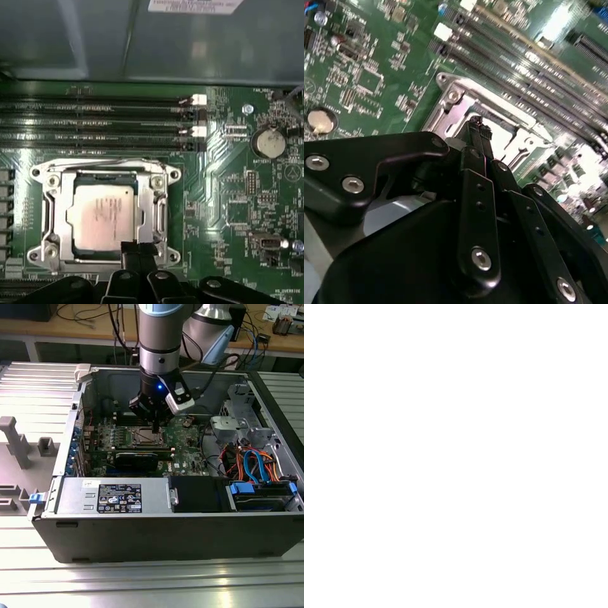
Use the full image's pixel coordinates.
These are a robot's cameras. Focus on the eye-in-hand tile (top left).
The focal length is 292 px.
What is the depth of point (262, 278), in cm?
19.9
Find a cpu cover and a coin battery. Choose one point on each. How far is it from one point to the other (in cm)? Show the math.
Cpu cover: at (158, 214), depth ≈ 19.3 cm
Coin battery: at (268, 144), depth ≈ 19.8 cm
Difference across the image ≈ 9.0 cm
Depth difference = 19.8 - 19.3 = 0.5 cm
Distance = √(difference across the image² + depth difference²) = √(9.0² + 0.5²) = 9.0 cm
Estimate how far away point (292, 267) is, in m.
0.20
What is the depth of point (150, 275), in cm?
11.1
